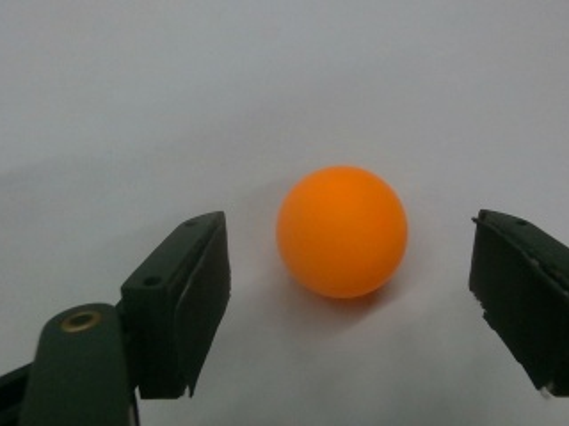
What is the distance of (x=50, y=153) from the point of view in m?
0.155

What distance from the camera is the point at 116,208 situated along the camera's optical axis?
144mm

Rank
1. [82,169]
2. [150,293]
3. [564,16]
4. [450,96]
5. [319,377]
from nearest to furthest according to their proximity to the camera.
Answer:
[150,293], [319,377], [82,169], [450,96], [564,16]

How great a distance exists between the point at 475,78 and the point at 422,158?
60mm

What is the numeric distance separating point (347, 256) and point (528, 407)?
7.4 centimetres

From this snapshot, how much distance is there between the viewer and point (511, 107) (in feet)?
0.564

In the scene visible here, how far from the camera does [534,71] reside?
18.4cm

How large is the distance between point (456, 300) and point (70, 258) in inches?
5.17

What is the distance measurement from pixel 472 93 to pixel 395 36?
50mm

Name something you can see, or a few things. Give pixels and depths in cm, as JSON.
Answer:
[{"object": "orange ball", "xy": [342, 231], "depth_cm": 10.4}]

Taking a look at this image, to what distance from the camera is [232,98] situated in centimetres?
17.1

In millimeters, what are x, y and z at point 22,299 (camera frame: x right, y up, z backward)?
(-82, -27, -128)

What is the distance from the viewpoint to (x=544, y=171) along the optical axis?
0.508ft

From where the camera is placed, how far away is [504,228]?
3.26 inches

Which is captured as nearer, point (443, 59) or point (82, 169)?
point (82, 169)

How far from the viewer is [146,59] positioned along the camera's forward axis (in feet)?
0.592

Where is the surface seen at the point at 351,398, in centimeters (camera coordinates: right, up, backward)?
(2.0, -5.5, -11.3)

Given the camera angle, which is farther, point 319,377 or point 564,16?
point 564,16
